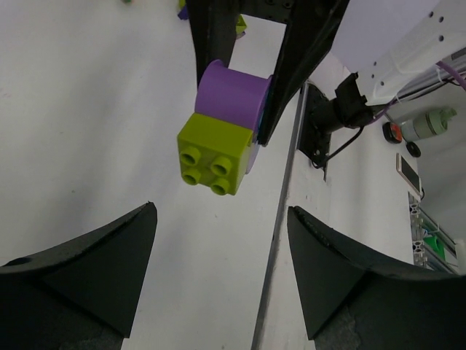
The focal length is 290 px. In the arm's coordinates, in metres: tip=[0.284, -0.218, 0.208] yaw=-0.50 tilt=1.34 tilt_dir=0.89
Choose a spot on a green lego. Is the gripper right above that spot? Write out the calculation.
Green lego: at (214, 146)
Where the gripper would land: (113, 251)
Gap right in the image ≈ -0.020 m (measured in the arm's xy plane; from this camera angle, the point appears right of the landing spot)
Gap up in the image ≈ 0.021 m
Image right, in the arm's axes = (cos(yaw), sin(yaw)) = (cos(-0.50), sin(-0.50)) = (0.878, -0.479)
Image up, in the arm's axes = (-sin(yaw), cos(yaw)) = (0.479, 0.878)
Move = gap right * image right + gap up * image up = -0.020 * (0.878, -0.479) + 0.021 * (0.479, 0.878) = (-0.008, 0.028) m
Goal = tip + move = (0.284, -0.218) + (-0.008, 0.028) = (0.276, -0.190) m
Distance to move = sqrt((-0.008)^2 + 0.028^2) = 0.029 m
Lined up (within 0.02 m)? 0.029 >= 0.02, so no
